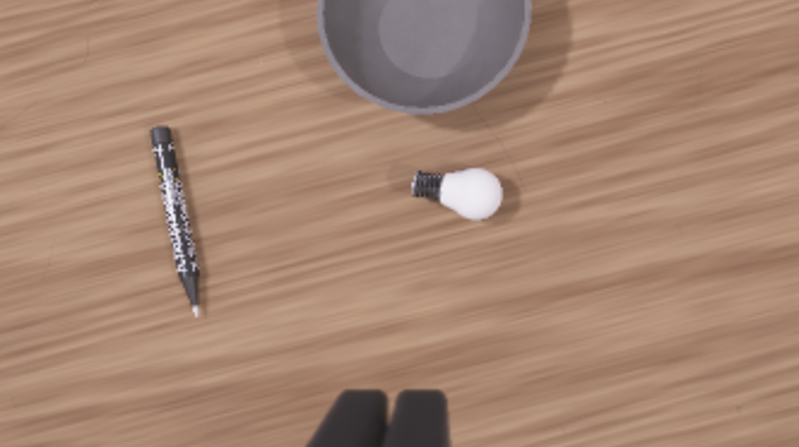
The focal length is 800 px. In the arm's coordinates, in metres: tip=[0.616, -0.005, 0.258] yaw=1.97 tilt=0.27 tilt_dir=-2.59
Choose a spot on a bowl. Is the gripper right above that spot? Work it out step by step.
Bowl: pixel (424, 10)
Spot straight below the gripper: (484, 316)
Offset right in the picture ≈ -0.029 m
Offset up in the picture ≈ 0.149 m
Picture right, in the arm's axes = (cos(yaw), sin(yaw)) = (cos(1.97), sin(1.97)) = (-0.389, 0.921)
Picture up, in the arm's axes = (-sin(yaw), cos(yaw)) = (-0.921, -0.389)
Move = offset right × picture right + offset up × picture up = -0.029 × (-0.389, 0.921) + 0.149 × (-0.921, -0.389) = (-0.126, -0.085) m
Goal = tip + move = (0.616, -0.005) + (-0.126, -0.085) = (0.490, -0.090) m
Distance to move = √((-0.126)² + (-0.085)²) = 0.152 m
Lined up (within 0.02 m)? 0.152 ≥ 0.02, so no
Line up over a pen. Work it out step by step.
Pen: pixel (176, 215)
Spot straight below the gripper: (484, 316)
Offset right in the picture ≈ -0.146 m
Offset up in the picture ≈ 0.047 m
Picture right, in the arm's axes = (cos(yaw), sin(yaw)) = (cos(1.97), sin(1.97)) = (-0.389, 0.921)
Picture up, in the arm's axes = (-sin(yaw), cos(yaw)) = (-0.921, -0.389)
Move = offset right × picture right + offset up × picture up = -0.146 × (-0.389, 0.921) + 0.047 × (-0.921, -0.389) = (0.014, -0.153) m
Goal = tip + move = (0.616, -0.005) + (0.014, -0.153) = (0.630, -0.158) m
Distance to move = √(0.014² + (-0.153)²) = 0.154 m
Lined up before moving (within 0.02 m)? 0.154 ≥ 0.02, so no
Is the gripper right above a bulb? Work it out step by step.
Bulb: pixel (460, 191)
Spot straight below the gripper: (484, 316)
Offset right in the picture ≈ -0.010 m
Offset up in the picture ≈ 0.057 m
Picture right, in the arm's axes = (cos(yaw), sin(yaw)) = (cos(1.97), sin(1.97)) = (-0.389, 0.921)
Picture up, in the arm's axes = (-sin(yaw), cos(yaw)) = (-0.921, -0.389)
Move = offset right × picture right + offset up × picture up = -0.010 × (-0.389, 0.921) + 0.057 × (-0.921, -0.389) = (-0.049, -0.031) m
Goal = tip + move = (0.616, -0.005) + (-0.049, -0.031) = (0.567, -0.036) m
Distance to move = √((-0.049)² + (-0.031)²) = 0.058 m
Lined up (within 0.02 m)? 0.058 ≥ 0.02, so no
